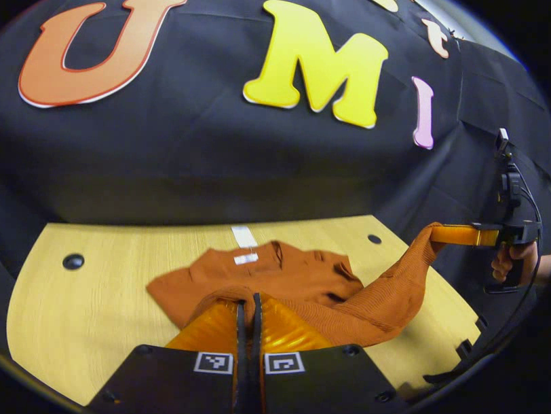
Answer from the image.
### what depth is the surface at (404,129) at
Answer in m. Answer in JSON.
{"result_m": 0.547}

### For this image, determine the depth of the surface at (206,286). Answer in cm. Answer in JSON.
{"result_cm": 33.2}

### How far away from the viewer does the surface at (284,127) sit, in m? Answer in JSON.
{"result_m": 0.400}

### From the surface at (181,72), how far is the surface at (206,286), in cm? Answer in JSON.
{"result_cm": 41.5}

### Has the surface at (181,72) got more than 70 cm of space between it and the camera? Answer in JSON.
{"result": false}

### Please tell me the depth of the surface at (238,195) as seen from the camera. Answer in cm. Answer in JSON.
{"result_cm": 46.7}

